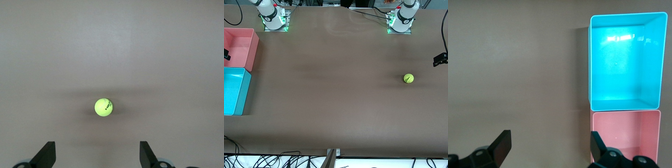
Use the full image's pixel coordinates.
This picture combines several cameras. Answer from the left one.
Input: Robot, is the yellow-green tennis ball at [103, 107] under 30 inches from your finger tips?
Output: Yes
